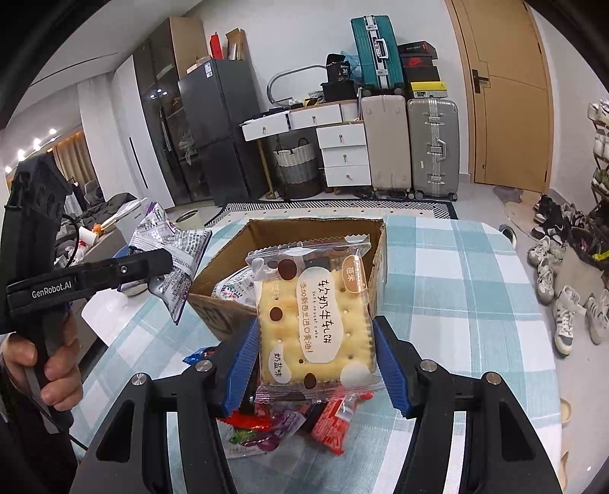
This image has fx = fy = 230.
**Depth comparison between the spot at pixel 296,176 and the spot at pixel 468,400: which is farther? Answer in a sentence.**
Measured from the camera, the farther of the spot at pixel 296,176 and the spot at pixel 468,400 is the spot at pixel 296,176.

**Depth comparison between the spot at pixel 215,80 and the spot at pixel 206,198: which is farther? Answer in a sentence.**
Measured from the camera, the farther of the spot at pixel 215,80 and the spot at pixel 206,198 is the spot at pixel 206,198.

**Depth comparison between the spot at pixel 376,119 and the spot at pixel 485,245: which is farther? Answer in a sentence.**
Measured from the camera, the farther of the spot at pixel 376,119 and the spot at pixel 485,245 is the spot at pixel 376,119.

